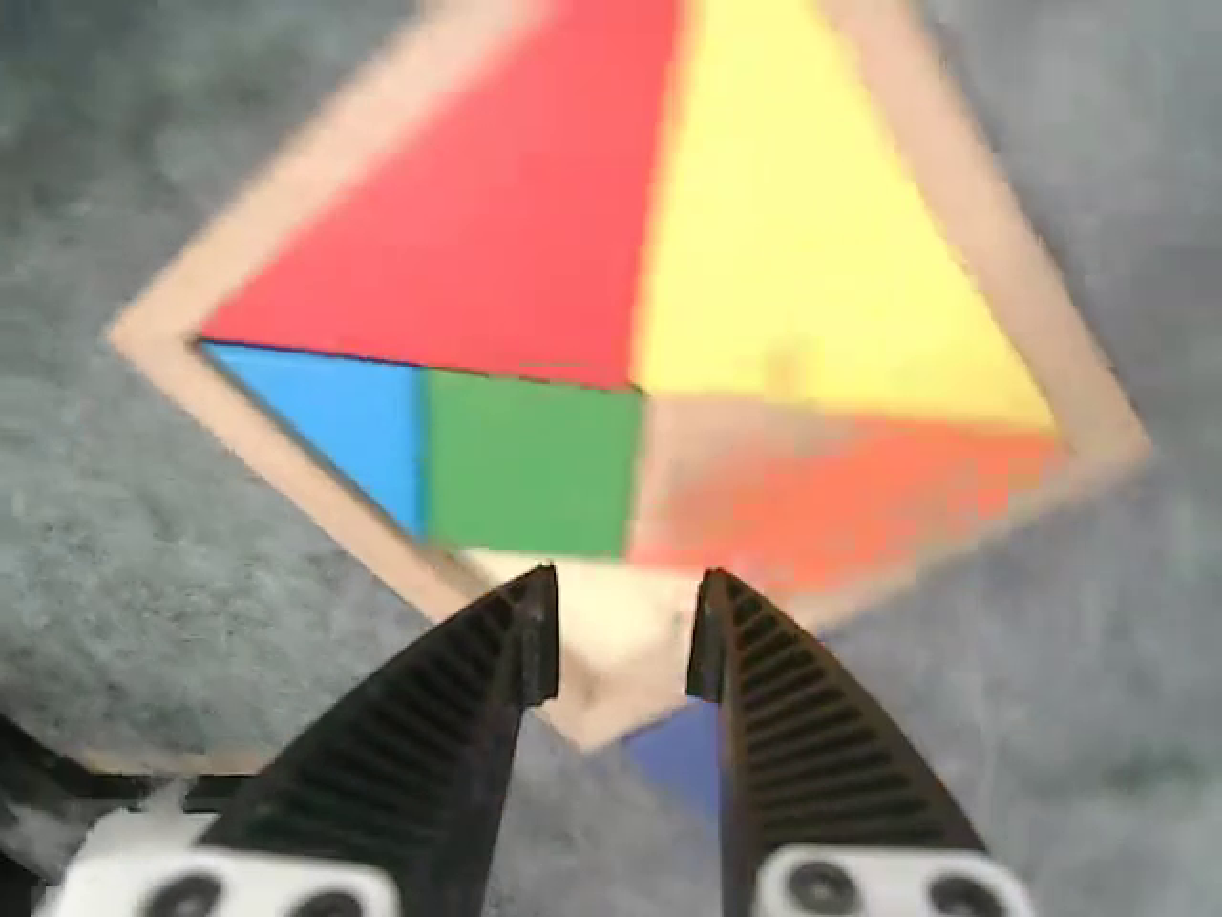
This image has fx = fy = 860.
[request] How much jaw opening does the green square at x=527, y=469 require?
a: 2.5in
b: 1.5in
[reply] b
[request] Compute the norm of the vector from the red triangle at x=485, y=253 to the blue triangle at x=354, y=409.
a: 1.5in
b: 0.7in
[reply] a
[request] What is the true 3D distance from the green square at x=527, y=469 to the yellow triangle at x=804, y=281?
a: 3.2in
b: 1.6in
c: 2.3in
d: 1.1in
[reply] c
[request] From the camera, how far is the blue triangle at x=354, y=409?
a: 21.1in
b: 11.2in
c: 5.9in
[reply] c
